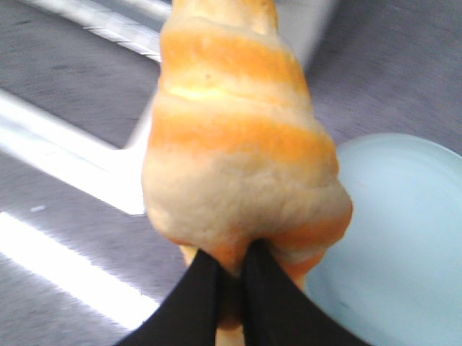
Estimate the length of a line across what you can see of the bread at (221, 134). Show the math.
Actual span ~ 6.3 cm
Endpoints: (152, 125), (335, 150)
Apparent span = sqrt((335 - 152)**2 + (150 - 125)**2) = 185 px
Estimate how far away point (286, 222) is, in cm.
11.0
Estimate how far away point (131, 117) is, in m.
0.33
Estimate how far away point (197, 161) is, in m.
0.10
